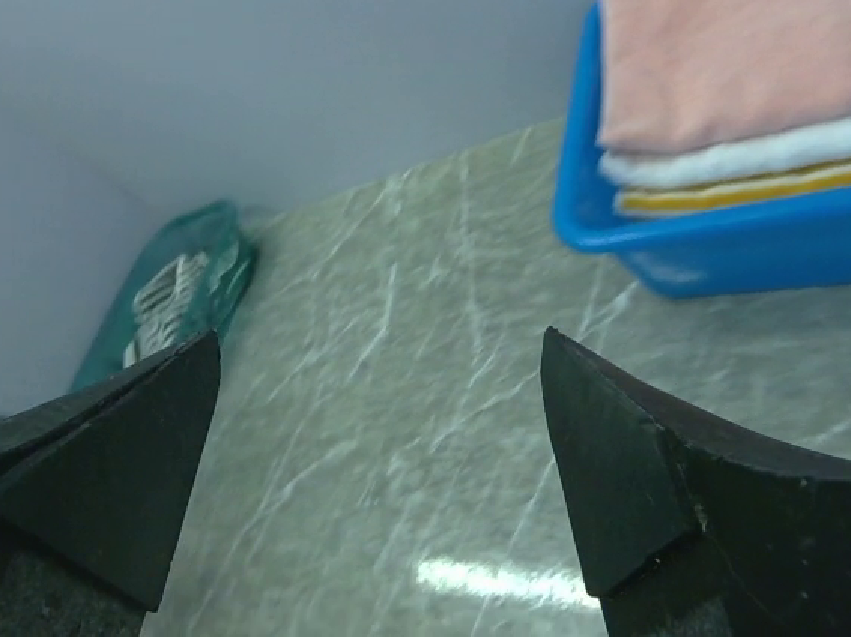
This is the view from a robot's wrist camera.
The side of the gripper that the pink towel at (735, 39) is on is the right.
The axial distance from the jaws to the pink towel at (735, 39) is 34.8 cm.
